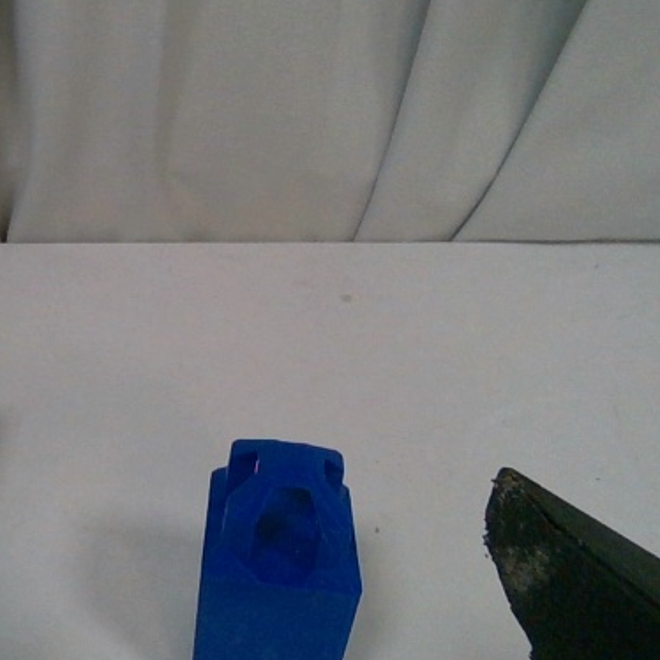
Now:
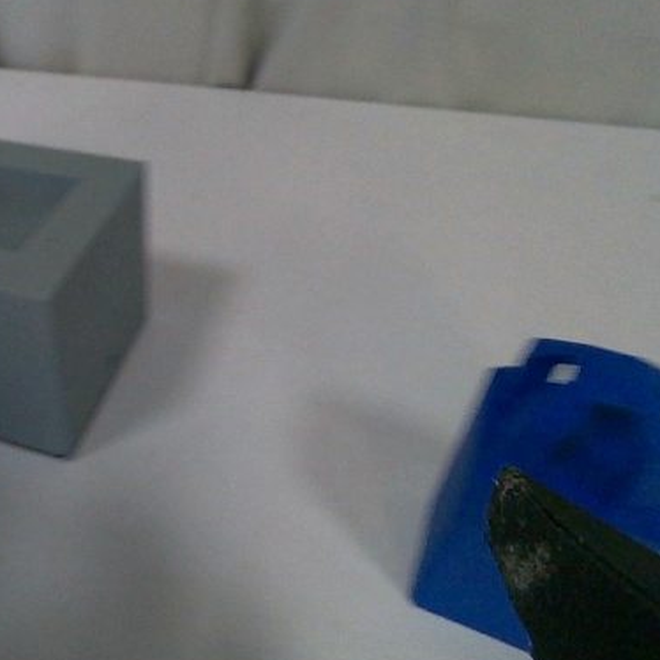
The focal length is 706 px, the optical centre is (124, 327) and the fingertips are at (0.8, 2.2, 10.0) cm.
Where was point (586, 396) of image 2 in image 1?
[270, 483]
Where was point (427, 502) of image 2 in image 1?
[196, 600]
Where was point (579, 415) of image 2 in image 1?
[270, 500]
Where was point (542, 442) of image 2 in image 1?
[248, 528]
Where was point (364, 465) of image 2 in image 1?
[136, 578]
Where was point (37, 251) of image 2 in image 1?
out of view
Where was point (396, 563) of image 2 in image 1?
out of view
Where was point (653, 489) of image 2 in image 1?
[340, 552]
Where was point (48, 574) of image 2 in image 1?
out of view
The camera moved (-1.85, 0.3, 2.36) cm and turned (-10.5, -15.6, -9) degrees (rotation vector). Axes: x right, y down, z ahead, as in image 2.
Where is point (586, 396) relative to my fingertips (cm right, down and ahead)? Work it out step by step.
Same point in image 1: (270, 483)
Lens distortion: small
Without the rotation = (270, 483) rotated by (10.5, 15.6, 9) degrees = (461, 397)
Shift in x = 461 - 586 = -125 px
Pixels from centre = 461 - 124 = 337 px
Depth = (focal length * move right - pixels from centre * move ahead) / shift = (706 * (-1.85) - 337 * 2.36) / (-125) = (-1306.1 - 795.32) / (-125) = -2101.42 / (-125) = 16.8 cm
Right of the camera ~ 11.2 cm
Down from the camera ~ 1.6 cm
From the fingertips = (right, down, depth) - fingertips = (11.2, 1.6, 16.8) - (0.8, 2.2, 10.0) = (10.4, -0.6, 6.8) cm
Between the fingers? no
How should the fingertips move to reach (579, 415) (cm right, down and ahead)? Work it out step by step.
Same point in image 1: (270, 500)
Lens distortion: small
Without the rotation = (270, 500) rotated by (10.5, 15.6, 9) degrees = (457, 414)
Shift in x = 457 - 579 = -122 px
Pixels from centre = 457 - 124 = 333 px
Depth = (focal length * move right - pixels from centre * move ahead) / shift = (706 * (-1.85) - 333 * 2.36) / (-122) = (-1306.1 - 785.88) / (-122) = -2091.98 / (-122) = 17.1 cm
Right of the camera = (x - centre x) * depth / focal length = (579 - 124) * 17.1 / 706 = 11.0 cm
Down from the camera = (y - centre y) * depth / focal length = (415 - 327) * 17.1 / 706 = 2.1 cm
From the fingertips = (right, down, depth) - fingertips = (11.0, 2.1, 17.1) - (0.8, 2.2, 10.0) = (10.2, -0.1, 7.1) cm
Between the fingers? no
